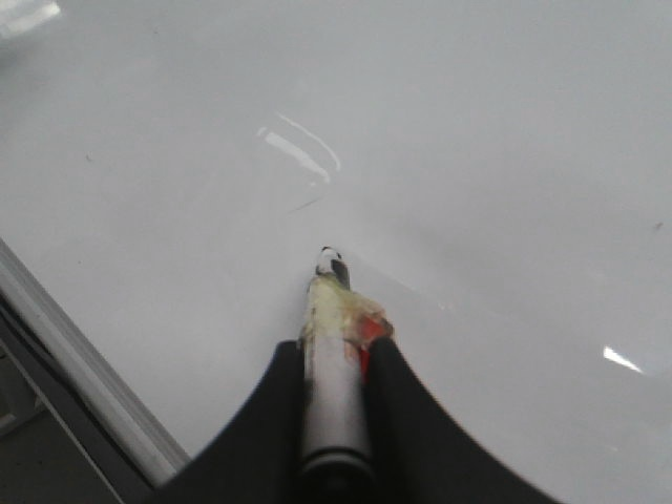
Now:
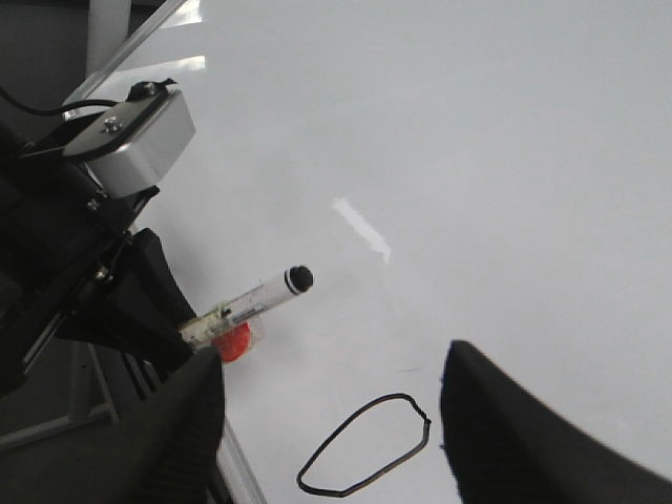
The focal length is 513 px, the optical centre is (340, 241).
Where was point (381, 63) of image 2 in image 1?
out of view
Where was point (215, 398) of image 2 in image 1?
on the gripper
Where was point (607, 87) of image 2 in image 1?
out of view
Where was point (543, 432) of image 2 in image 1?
on the gripper
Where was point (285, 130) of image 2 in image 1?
out of view
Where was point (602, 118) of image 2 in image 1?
out of view
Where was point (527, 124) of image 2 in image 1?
out of view
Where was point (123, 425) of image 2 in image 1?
on the gripper
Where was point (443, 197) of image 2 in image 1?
out of view
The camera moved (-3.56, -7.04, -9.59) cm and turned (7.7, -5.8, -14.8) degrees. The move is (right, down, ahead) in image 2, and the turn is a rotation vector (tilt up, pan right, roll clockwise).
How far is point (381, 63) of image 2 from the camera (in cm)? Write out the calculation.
Match in image 1: out of view, so can't triangulate
Estimated depth ~ 39.4 cm
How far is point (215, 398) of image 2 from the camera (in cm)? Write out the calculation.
Match in image 1: it moves with the camera, so can't triangulate
Estimated depth ~ 10.0 cm
